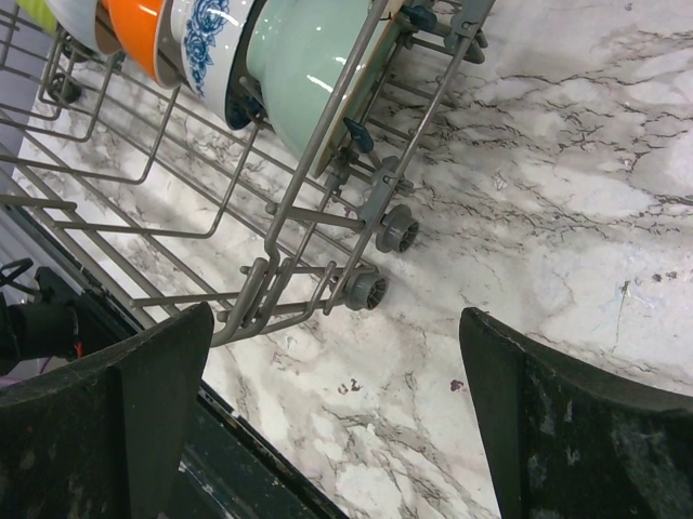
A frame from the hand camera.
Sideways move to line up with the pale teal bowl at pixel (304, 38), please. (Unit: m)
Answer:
0.015 m to the left
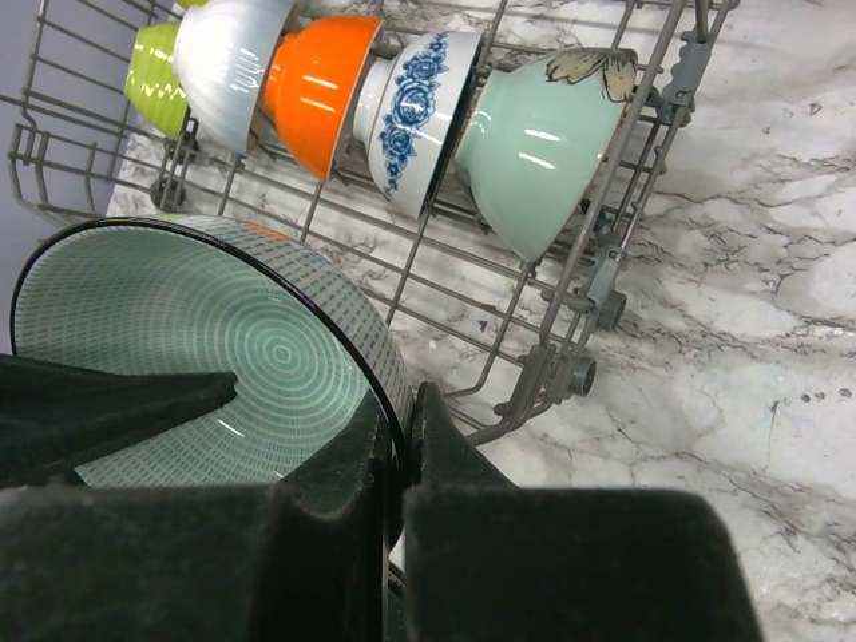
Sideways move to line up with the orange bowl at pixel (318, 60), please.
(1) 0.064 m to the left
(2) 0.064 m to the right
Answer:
1
